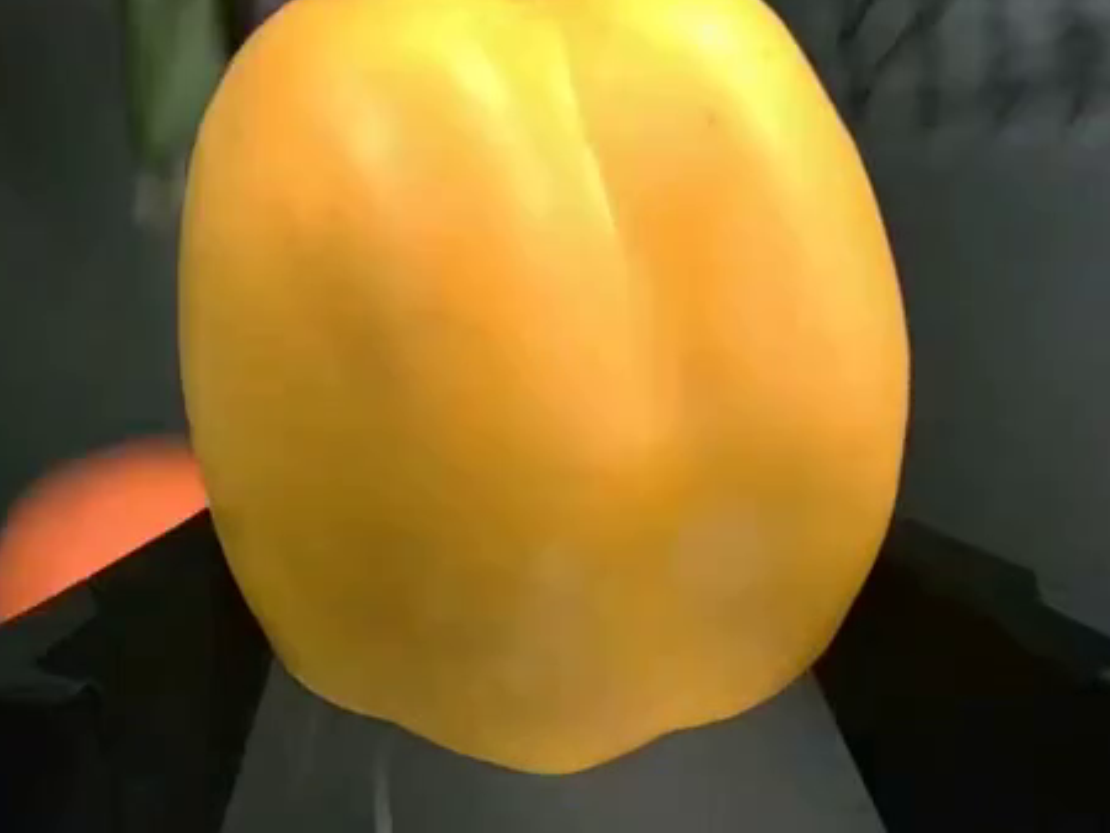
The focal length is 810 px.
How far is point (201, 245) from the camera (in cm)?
7.2
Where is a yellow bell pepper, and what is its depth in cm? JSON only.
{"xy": [541, 338], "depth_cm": 6.6}
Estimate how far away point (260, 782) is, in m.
0.267
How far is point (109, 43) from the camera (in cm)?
28.2
